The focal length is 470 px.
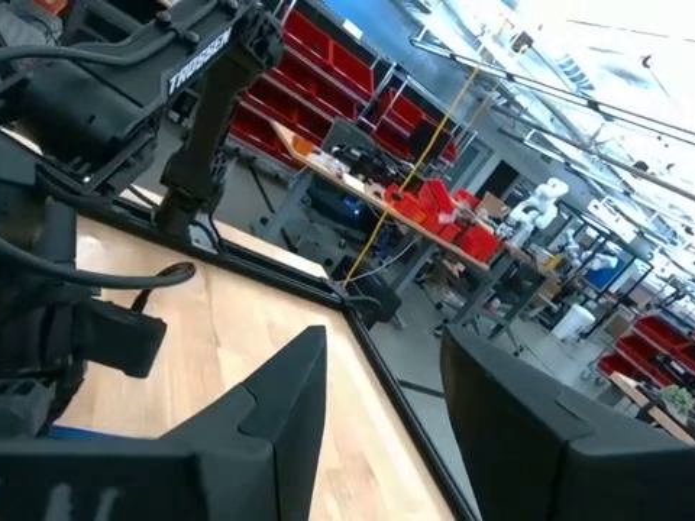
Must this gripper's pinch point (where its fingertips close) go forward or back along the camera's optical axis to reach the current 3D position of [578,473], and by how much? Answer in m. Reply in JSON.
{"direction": "back", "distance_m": 0.054}

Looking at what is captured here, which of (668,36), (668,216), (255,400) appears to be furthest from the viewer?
(668,216)

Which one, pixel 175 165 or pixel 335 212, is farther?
pixel 335 212

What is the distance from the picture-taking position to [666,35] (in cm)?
418.8

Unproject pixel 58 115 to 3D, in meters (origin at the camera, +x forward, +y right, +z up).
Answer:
(0.262, -0.166, 0.083)

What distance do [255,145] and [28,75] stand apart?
4.681 meters

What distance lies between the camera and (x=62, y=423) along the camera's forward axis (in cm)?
37.4

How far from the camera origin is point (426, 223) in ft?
10.477

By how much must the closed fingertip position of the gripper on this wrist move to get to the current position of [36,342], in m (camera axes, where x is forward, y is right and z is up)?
(0.158, -0.190, -0.029)

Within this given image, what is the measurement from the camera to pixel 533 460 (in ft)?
0.214

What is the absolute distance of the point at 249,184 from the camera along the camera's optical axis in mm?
4443

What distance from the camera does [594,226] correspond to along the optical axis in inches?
203.44

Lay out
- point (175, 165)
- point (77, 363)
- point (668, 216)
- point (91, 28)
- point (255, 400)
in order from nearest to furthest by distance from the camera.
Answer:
1. point (255, 400)
2. point (77, 363)
3. point (175, 165)
4. point (91, 28)
5. point (668, 216)

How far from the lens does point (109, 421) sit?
402 mm

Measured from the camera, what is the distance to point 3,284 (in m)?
0.250

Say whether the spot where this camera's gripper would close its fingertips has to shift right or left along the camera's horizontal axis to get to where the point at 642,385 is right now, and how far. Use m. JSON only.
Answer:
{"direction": "right", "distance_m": 1.518}

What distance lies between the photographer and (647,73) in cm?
454.3

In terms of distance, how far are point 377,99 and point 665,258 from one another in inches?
133.08

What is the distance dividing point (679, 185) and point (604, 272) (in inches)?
43.97

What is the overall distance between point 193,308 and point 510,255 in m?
3.308

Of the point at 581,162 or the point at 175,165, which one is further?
the point at 581,162

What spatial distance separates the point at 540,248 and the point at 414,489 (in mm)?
3546

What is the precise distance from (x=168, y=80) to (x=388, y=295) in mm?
3194

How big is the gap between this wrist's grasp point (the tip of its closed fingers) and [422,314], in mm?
4149

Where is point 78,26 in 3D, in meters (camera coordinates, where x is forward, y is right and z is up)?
(3.264, -1.914, 1.665)

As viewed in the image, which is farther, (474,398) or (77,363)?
(77,363)

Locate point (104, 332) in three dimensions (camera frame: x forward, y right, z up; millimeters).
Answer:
(293, -155, -46)
